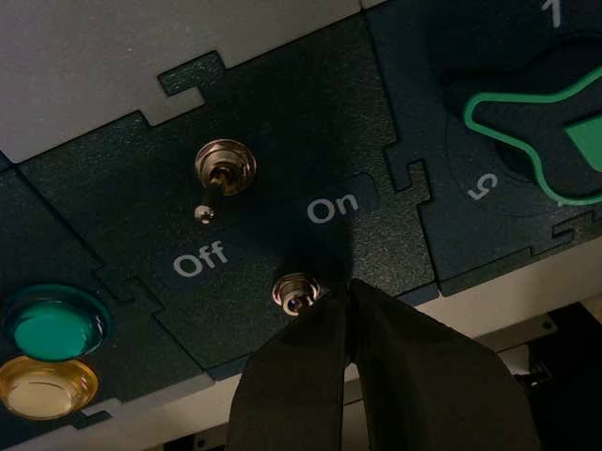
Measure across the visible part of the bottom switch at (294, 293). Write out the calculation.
Physical size ≈ 1.5 cm
Edges: (281, 307), (311, 277)
Size in the image = √((311 - 281)² + (307 - 277)²) = 42 px
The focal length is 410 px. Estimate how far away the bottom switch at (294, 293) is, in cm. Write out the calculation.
Distance from the camera = focal length × physical size / size in the image = 410 × 1.5 / 42 = 14.6 cm
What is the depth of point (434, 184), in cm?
13.2
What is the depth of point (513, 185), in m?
0.137
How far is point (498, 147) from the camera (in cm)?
12.7
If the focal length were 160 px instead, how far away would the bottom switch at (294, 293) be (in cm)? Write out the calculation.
Distance from the camera = focal length × physical size / size in the image = 160 × 1.5 / 42 = 5.7 cm
